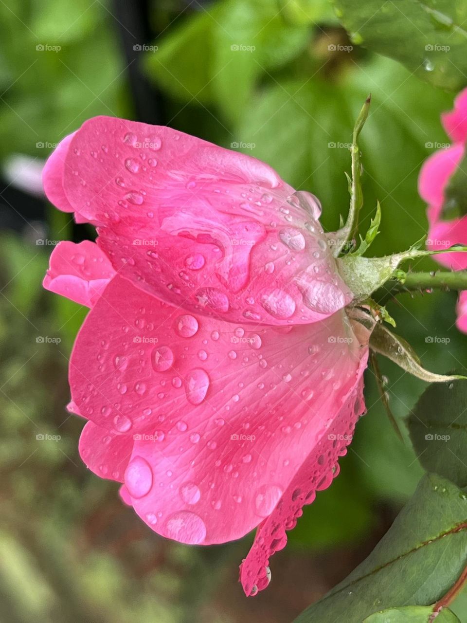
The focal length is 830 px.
The physical length of the pink flower seen at x=204, y=334 comes to roughly 64 mm.
The estimated width of the pink petal seen at x=209, y=405 is 36 mm.
